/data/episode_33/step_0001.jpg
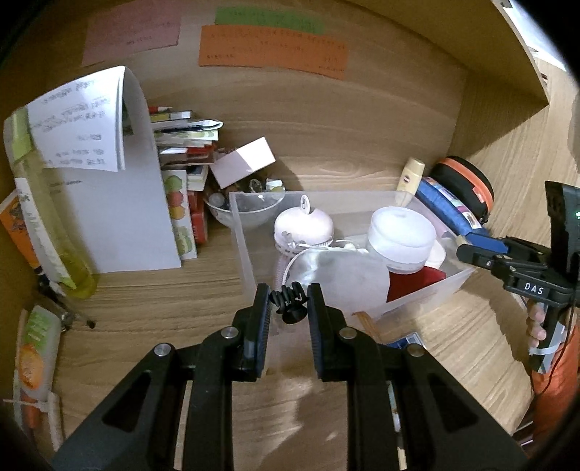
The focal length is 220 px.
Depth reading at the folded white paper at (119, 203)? 16.7 cm
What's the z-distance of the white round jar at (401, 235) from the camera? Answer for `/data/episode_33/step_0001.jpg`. 17.4 cm
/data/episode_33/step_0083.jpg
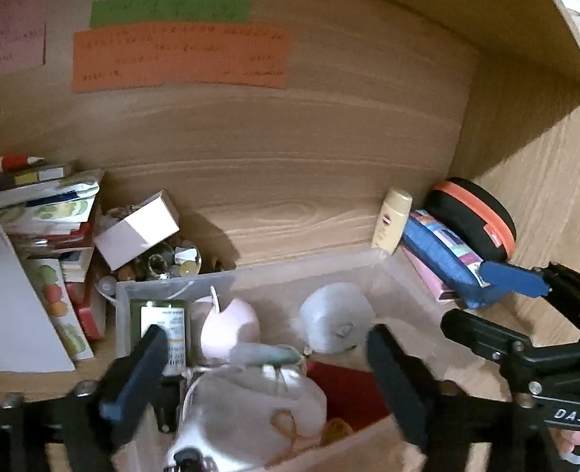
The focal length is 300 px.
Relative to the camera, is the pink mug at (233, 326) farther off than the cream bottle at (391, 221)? No
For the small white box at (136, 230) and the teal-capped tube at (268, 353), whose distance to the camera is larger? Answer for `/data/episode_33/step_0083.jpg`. The small white box
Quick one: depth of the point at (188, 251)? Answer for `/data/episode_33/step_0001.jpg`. 24.1 cm
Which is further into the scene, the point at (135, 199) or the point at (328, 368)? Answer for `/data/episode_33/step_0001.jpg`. The point at (135, 199)
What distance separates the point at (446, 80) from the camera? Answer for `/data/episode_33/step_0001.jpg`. 28.8 cm
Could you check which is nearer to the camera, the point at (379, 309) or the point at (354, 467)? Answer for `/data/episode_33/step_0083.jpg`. The point at (354, 467)
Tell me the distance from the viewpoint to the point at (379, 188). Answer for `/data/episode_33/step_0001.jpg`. 42.4 cm
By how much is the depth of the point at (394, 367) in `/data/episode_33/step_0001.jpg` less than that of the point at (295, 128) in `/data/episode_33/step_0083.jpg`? 24.7 cm
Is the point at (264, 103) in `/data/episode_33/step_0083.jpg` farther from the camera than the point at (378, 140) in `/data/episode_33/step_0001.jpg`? No
